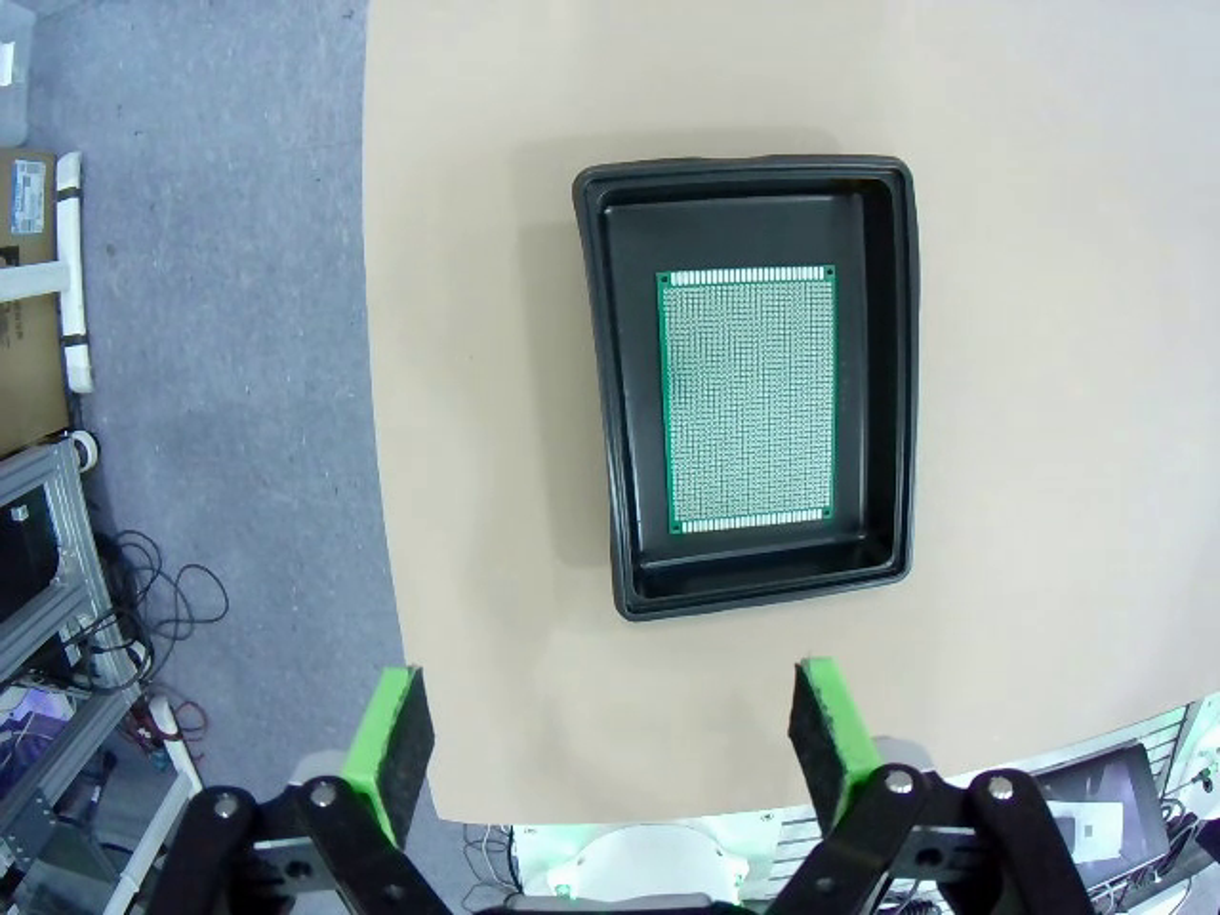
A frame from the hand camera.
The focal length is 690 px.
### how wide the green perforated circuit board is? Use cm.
7.9

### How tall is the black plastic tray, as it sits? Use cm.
3.3

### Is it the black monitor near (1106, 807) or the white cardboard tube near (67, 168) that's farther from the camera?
white cardboard tube

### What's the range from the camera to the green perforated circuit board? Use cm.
29.4

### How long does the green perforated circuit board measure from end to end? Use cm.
11.8

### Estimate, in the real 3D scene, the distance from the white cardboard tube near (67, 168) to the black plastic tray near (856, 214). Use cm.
143.7

